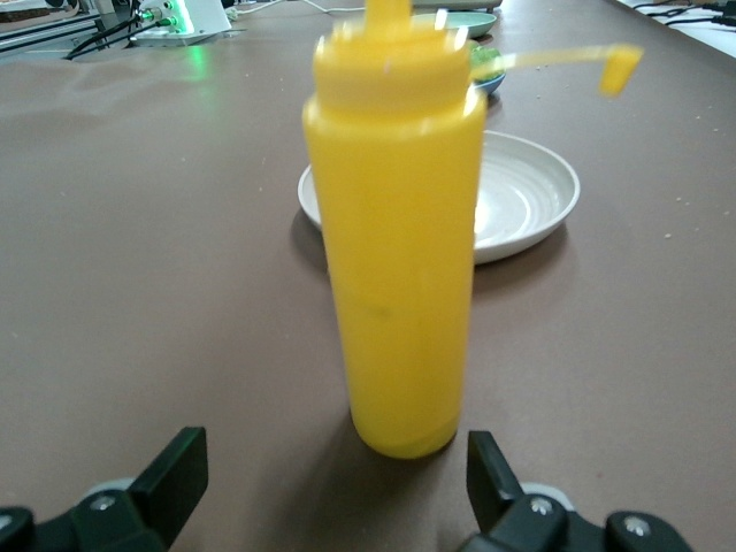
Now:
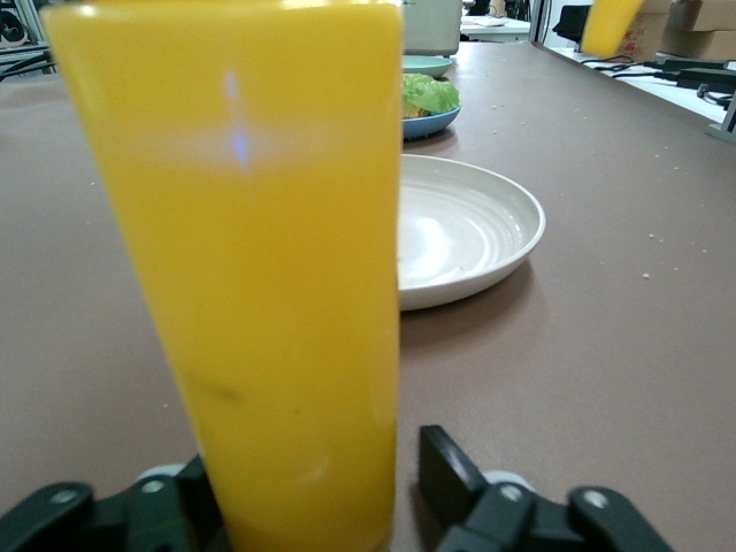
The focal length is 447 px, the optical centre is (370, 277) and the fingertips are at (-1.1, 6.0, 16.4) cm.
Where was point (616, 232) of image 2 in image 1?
[646, 197]
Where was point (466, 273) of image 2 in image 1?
[510, 235]
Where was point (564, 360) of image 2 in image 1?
[589, 305]
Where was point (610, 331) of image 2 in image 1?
[630, 283]
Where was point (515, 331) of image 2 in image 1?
[550, 283]
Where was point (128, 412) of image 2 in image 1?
[260, 340]
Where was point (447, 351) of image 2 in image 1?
[494, 298]
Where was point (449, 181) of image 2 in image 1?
[495, 152]
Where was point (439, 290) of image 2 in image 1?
[489, 250]
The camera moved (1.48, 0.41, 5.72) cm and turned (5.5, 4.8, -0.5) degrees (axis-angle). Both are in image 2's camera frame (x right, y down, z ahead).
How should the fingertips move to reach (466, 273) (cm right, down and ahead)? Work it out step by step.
Same point in image 1: (510, 235)
Lens distortion: small
Without the rotation = (510, 235) rotated by (-5.5, -4.8, 0.5) degrees = (469, 280)
Parallax in y = 280 − 273 = 7 px, too small to triangulate
Depth by eye ≈ 24.2 cm
Right of the camera = (x − centre x) × depth / focal length = (466 − 370) × 24.2 / 447 = 5.2 cm
Down from the camera = (y − centre y) × depth / focal length = (273 − 277) × 24.2 / 447 = -0.2 cm
From the fingertips = (right, down, depth) − fingertips = (5.2, -0.2, 24.2) − (-1.1, 6.0, 16.4) = (6.3, -6.2, 7.8) cm
Between the fingers? no
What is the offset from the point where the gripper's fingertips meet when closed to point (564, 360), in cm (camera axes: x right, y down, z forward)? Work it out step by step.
Same point in image 1: (589, 305)
Lens distortion: small
Without the rotation = (589, 305) rotated by (-5.5, -4.8, 0.5) degrees = (546, 348)
Parallax in x = 546 − 564 = -18 px
Pixels from centre = 546 − 370 = 176 px
Depth = (focal length × move right − pixels from centre × move ahead) / parallax = (447 × 1.48 − 176 × 5.72) / (-18) = (661.56 − 1006.72) / (-18) = -345.16 / (-18) = 19.2 cm
Right of the camera = (x − centre x) × depth / focal length = (564 − 370) × 19.2 / 447 = 8.3 cm
Down from the camera = (y − centre y) × depth / focal length = (360 − 277) × 19.2 / 447 = 3.6 cm
From the fingertips = (right, down, depth) − fingertips = (8.3, 3.6, 19.2) − (-1.1, 6.0, 16.4) = (9.4, -2.4, 2.8) cm
Between the fingers? no
